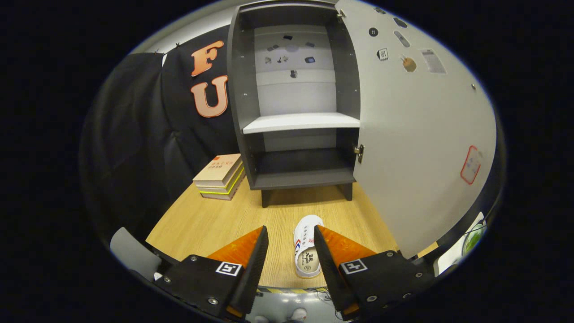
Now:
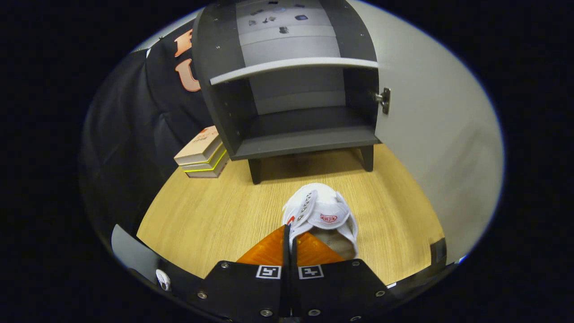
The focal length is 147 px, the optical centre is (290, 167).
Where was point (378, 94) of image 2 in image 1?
[356, 148]
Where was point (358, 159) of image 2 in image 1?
[341, 191]
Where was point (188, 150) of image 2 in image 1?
[205, 175]
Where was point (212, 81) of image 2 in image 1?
[244, 131]
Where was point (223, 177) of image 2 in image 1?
[235, 200]
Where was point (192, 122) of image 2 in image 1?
[199, 145]
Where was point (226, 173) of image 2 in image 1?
[238, 197]
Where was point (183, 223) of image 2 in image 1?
[201, 234]
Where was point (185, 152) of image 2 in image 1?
[203, 176]
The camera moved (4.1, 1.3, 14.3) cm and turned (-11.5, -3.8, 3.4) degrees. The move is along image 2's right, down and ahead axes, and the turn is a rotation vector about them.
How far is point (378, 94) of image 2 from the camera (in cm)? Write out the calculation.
Same point in image 1: (356, 148)
Lens distortion: too large to triangulate
Depth ≈ 21.8 cm
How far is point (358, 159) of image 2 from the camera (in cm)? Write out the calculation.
Same point in image 1: (341, 191)
Lens distortion: too large to triangulate
Depth ≈ 41.2 cm
